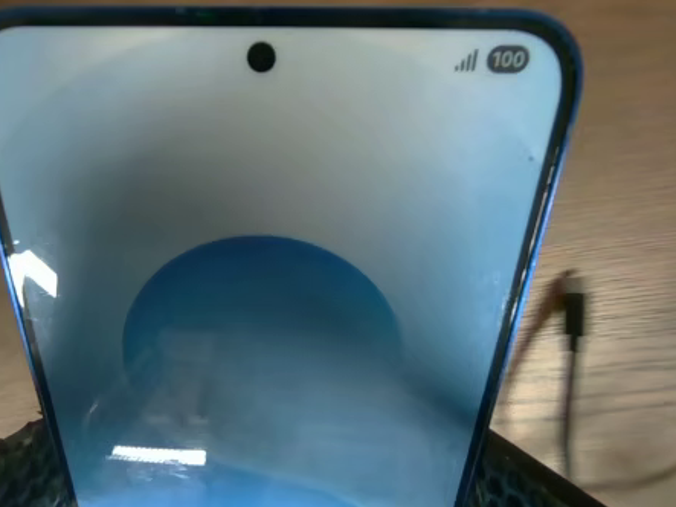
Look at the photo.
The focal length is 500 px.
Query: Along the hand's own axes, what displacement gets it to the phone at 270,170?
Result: 0.001m right / 0.056m up / 0.005m back
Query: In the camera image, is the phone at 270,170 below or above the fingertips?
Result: above
